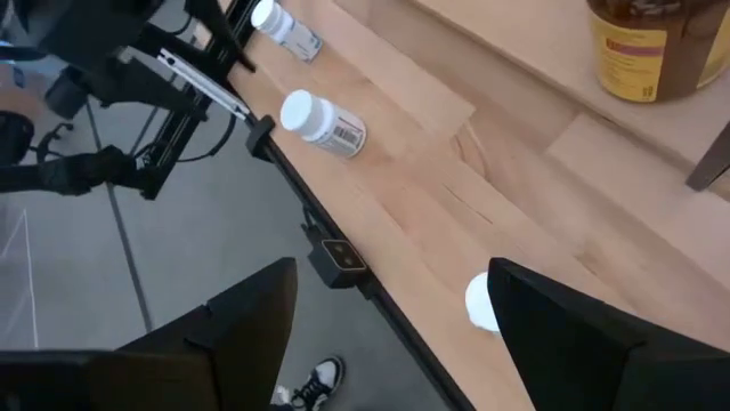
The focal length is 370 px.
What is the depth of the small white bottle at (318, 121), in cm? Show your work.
True size ≈ 9.9 cm
Edge pixels: (283, 104), (363, 143)
Size in pixels = √((363 - 283)² + (143 - 104)²) = 89 px
Distance = focal length · true size / size in pixels = 370 · 9.9 / 89 = 41.2 cm
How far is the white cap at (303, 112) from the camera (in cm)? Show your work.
True size ≈ 3.9 cm
Edge pixels: (294, 131), (312, 96)
Size in pixels = √((312 - 294)² + (131 - 96)²) = 39 px
Distance = focal length · true size / size in pixels = 370 · 3.9 / 39 = 37.0 cm
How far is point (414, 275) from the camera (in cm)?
36.9
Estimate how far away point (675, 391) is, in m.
0.051
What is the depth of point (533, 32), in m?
0.296
